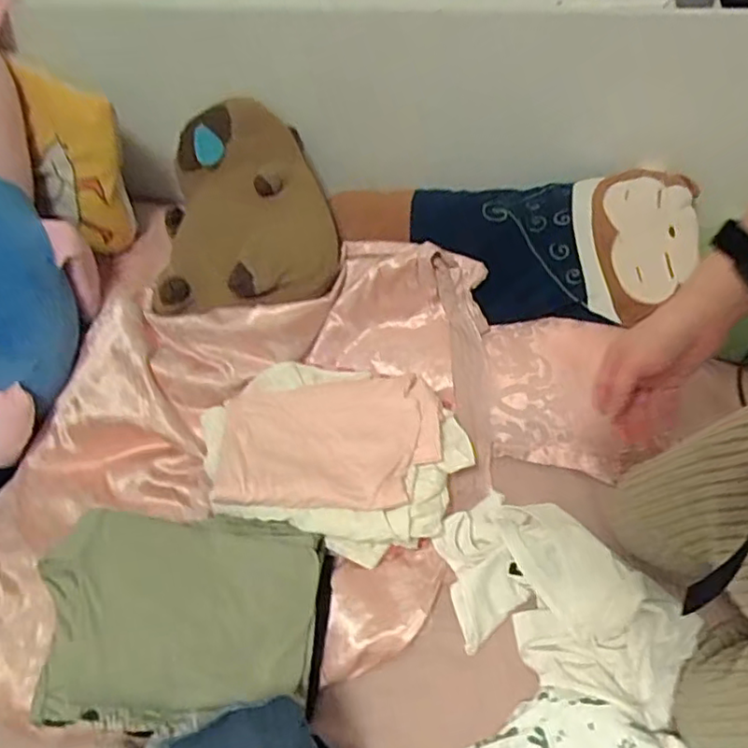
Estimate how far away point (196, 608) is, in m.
0.651
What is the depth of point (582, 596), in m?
0.711
